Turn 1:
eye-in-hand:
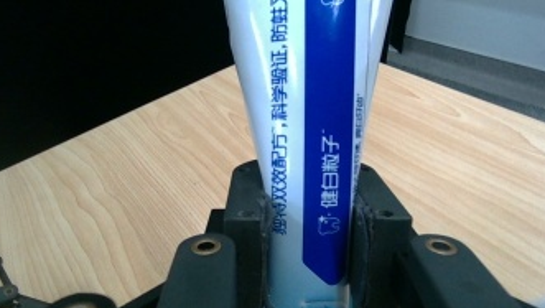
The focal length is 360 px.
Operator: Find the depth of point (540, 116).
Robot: Approximately 49.0 inches
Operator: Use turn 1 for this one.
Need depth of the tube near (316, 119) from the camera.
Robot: Approximately 2.9 inches
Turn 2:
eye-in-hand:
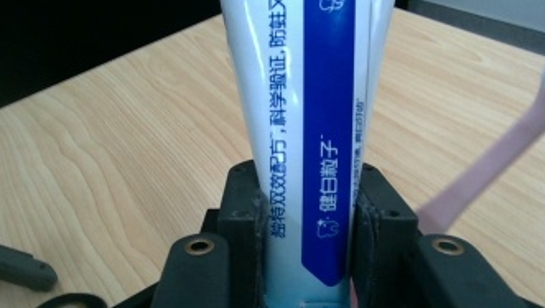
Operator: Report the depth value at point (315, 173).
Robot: Approximately 3.0 inches
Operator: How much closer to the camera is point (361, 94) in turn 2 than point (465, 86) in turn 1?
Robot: 54.6 inches
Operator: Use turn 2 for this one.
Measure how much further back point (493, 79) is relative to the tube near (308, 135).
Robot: Approximately 9.3 inches
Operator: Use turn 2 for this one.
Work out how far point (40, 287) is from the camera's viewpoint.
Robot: Approximately 8.2 inches
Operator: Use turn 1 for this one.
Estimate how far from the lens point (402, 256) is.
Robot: Approximately 2.9 inches
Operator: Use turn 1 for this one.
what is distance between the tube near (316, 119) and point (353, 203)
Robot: Approximately 0.8 inches
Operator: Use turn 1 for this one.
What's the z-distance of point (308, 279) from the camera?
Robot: Approximately 3.2 inches
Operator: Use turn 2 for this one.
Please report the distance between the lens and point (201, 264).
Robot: Approximately 2.5 inches
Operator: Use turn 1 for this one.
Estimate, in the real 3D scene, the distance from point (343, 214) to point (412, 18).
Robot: Approximately 68.3 inches
